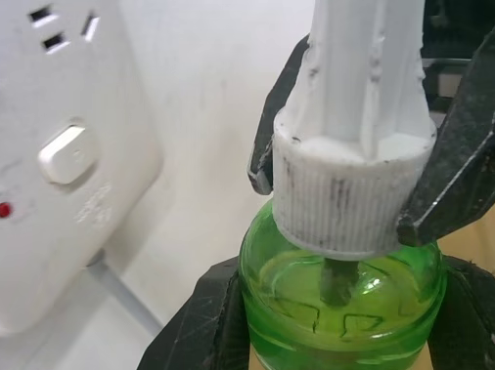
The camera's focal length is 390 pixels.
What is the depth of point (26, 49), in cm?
9.5
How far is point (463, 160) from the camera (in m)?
0.061
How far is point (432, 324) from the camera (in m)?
0.077
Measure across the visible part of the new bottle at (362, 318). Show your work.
Physical size: about 3.8 cm
Edges: (242, 287), (428, 335)
Apparent size = sqrt((428 - 242)^2 + (335 - 287)^2) = 192 px
